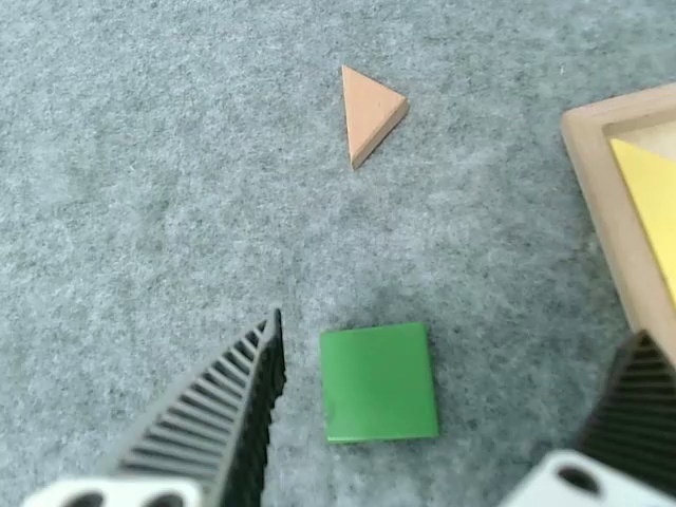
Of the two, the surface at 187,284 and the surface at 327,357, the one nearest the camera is the surface at 327,357.
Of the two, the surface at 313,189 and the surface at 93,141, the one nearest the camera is the surface at 313,189.
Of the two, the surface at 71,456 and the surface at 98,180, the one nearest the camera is the surface at 71,456.
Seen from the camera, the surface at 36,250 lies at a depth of 212 millimetres.
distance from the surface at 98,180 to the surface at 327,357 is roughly 137 millimetres
